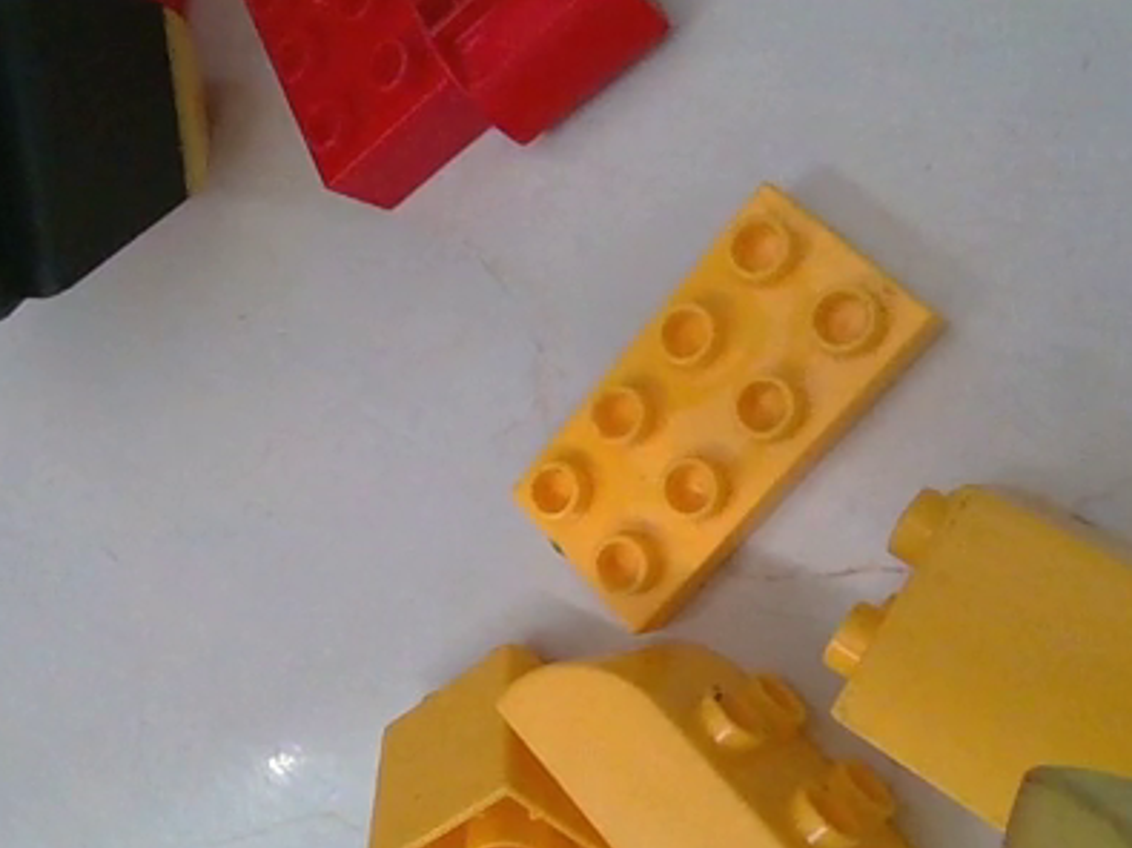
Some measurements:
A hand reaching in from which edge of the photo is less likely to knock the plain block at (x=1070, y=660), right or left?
left
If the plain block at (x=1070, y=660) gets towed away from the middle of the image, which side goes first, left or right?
right
